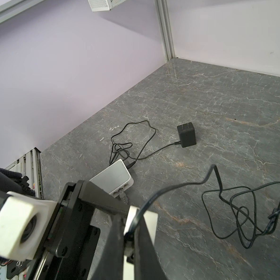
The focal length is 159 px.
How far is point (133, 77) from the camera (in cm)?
74.2
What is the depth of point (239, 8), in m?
0.447
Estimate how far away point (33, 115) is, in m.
0.607
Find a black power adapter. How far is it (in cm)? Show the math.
Position in the image: (186, 136)
Opposite edges: (184, 123), (189, 146)
Span in pixels = sqrt((189 - 184)^2 + (146 - 123)^2) = 24 px
Physical span ≈ 5.5 cm
Distance = focal length * physical span / span in pixels = 159 * 5.5 / 24 = 36.4 cm
